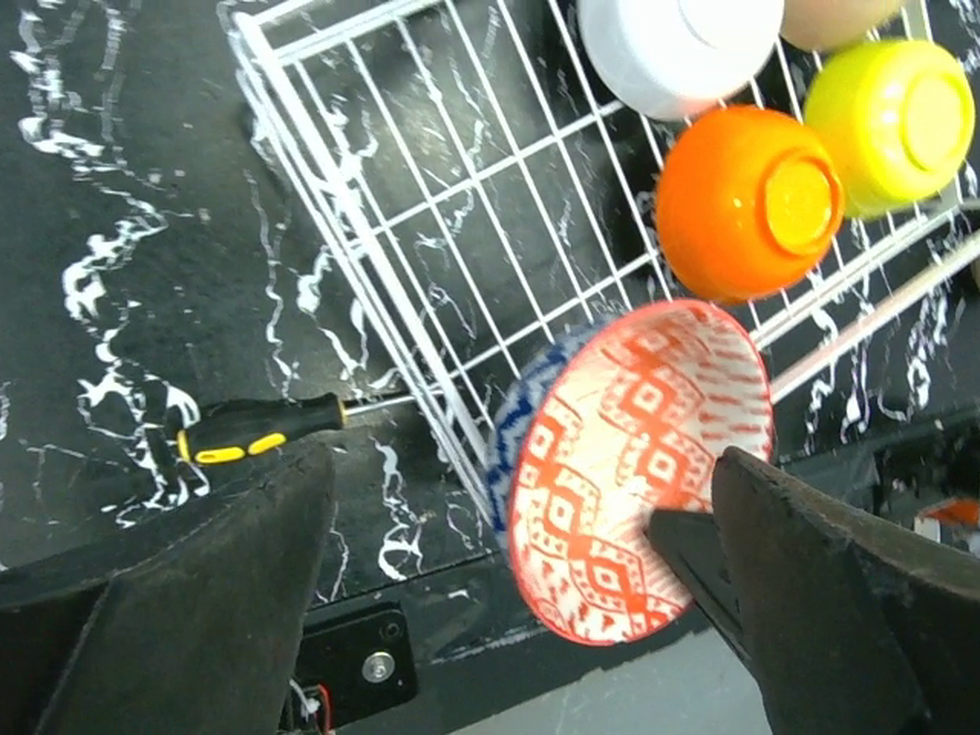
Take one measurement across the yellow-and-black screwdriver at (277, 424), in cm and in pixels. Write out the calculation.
True size ≈ 11.3 cm
Edges: (178, 440), (391, 407)
Size in pixels = √((391 - 178)² + (440 - 407)²) = 216 px
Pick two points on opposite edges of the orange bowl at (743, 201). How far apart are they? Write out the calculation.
True size ≈ 10.0 cm
Edges: (658, 228), (836, 172)
Size in pixels = √((836 - 658)² + (228 - 172)²) = 187 px
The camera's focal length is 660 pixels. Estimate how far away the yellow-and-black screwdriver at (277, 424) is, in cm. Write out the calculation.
Distance from the camera = focal length × true size / size in pixels = 660 × 11.3 / 216 = 34.5 cm
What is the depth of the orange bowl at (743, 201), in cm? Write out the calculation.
Distance from the camera = focal length × true size / size in pixels = 660 × 10.0 / 187 = 35.3 cm
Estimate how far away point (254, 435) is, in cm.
34.3
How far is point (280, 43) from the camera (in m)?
0.335
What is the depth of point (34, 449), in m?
0.327
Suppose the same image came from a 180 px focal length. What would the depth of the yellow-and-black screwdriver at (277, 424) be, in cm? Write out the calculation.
Distance from the camera = focal length × true size / size in pixels = 180 × 11.3 / 216 = 9.4 cm
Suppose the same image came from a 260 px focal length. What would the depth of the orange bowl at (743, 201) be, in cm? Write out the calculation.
Distance from the camera = focal length × true size / size in pixels = 260 × 10.0 / 187 = 13.9 cm
